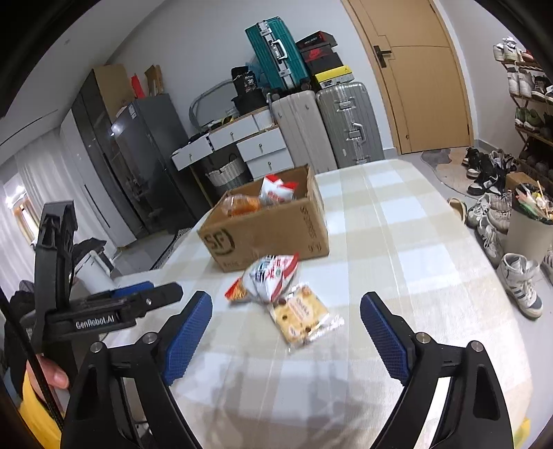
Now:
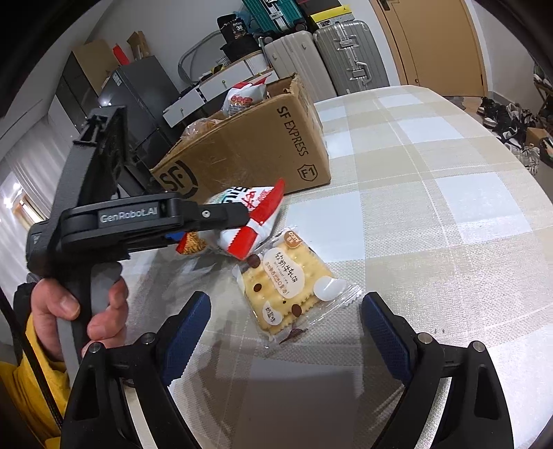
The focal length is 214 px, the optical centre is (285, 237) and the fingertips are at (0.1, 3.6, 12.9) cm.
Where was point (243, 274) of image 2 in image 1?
[275, 309]
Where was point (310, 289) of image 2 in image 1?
[316, 319]
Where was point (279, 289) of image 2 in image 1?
[298, 318]
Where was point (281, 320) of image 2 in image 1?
[298, 335]
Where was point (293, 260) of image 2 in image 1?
[306, 303]
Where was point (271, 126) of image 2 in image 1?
[294, 218]
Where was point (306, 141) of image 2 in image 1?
[315, 228]
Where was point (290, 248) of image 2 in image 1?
[305, 296]
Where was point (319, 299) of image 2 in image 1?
[321, 325]
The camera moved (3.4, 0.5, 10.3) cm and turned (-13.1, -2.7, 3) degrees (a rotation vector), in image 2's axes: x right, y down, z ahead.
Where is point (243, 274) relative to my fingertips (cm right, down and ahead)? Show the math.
Match in image 1: (275, 309)
Lens distortion: small
Corrected for the turn = (275, 309) rotated by (13.1, 2.7, -3) degrees = (288, 258)
Shift in x = 288 − 243 = 45 px
Pixels from centre = 288 − 285 = 3 px
Depth = (focal length × move right − pixels from centre × move ahead) ÷ shift = (214 × 3.4 − 3 × 10.3) ÷ 45 = (727.6 − 30.9) ÷ 45 = 696.7 ÷ 45 = 15.5 cm
Right of the camera ≈ -3.2 cm
Down from the camera ≈ 2.8 cm
Offset = (right, down, depth) − fingertips = (-3.2, 2.8, 15.5) − (0.1, 3.6, 12.9) = (-3.3, -0.8, 2.6) cm
Between the fingers? no
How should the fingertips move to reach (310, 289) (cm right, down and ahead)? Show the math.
Match in image 1: (316, 319)
Lens distortion: too large to triangulate
Estimated depth ≈ 12.5 cm
Right of the camera = (x − centre x) × depth ÷ focal length = (310 − 285) × 12.5 ÷ 214 = 1.5 cm
Down from the camera = (y − centre y) × depth ÷ focal length = (289 − 237) × 12.5 ÷ 214 = 3.0 cm
Offset = (right, down, depth) − fingertips = (1.5, 3.0, 12.5) − (0.1, 3.6, 12.9) = (1.4, -0.6, -0.4) cm
Between the fingers? yes
